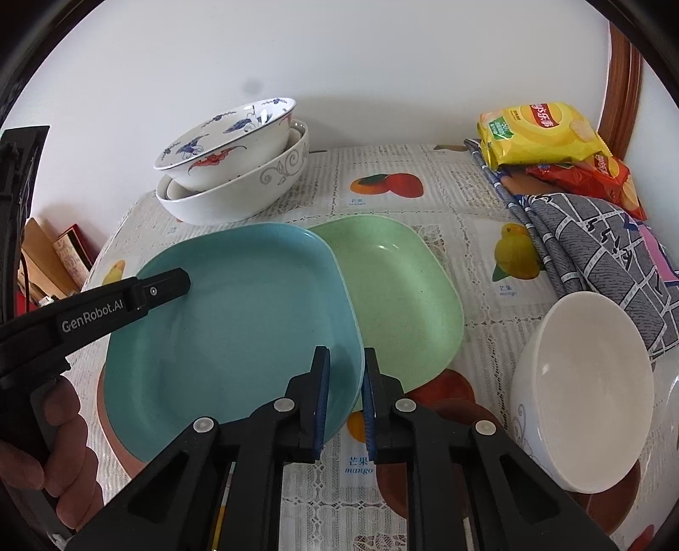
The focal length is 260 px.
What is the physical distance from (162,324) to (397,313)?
17.1 centimetres

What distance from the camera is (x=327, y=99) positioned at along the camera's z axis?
30.6 cm

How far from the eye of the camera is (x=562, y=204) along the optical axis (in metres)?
0.18

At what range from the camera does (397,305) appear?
0.622 ft

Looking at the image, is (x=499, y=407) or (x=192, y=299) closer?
(x=499, y=407)

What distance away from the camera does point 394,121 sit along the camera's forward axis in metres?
0.33

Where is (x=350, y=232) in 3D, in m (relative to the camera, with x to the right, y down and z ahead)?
(0.005, -0.047, 0.213)

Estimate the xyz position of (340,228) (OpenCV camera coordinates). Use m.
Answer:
(-0.003, -0.050, 0.212)

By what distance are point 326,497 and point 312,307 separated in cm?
12.1

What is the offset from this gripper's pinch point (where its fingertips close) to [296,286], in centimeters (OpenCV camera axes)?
(-3.1, -3.8, 3.4)

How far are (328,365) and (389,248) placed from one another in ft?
0.43

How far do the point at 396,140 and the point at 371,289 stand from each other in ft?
0.95

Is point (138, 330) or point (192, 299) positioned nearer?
point (138, 330)

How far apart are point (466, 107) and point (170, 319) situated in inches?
18.16

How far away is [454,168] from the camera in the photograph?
0.981 ft

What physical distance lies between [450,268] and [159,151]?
1.634 ft

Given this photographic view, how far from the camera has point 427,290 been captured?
0.605 ft

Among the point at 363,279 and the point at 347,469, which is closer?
the point at 347,469

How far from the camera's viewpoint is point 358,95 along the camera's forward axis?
0.30 m

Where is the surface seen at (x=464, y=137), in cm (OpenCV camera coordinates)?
(19.4, -24.7, 34.1)

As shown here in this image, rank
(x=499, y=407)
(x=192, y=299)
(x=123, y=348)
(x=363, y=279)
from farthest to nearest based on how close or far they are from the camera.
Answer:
1. (x=363, y=279)
2. (x=192, y=299)
3. (x=499, y=407)
4. (x=123, y=348)

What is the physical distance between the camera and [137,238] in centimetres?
30.1

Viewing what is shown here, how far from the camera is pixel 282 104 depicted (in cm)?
26.3

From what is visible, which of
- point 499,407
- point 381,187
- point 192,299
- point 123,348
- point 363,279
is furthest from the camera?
point 381,187

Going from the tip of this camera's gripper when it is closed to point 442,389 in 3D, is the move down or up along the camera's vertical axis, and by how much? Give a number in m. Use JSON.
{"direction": "down", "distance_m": 0.028}

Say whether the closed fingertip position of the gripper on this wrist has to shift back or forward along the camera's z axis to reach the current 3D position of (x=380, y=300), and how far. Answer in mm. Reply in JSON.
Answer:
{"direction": "forward", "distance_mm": 65}

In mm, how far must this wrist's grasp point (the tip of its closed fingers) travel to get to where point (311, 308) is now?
40
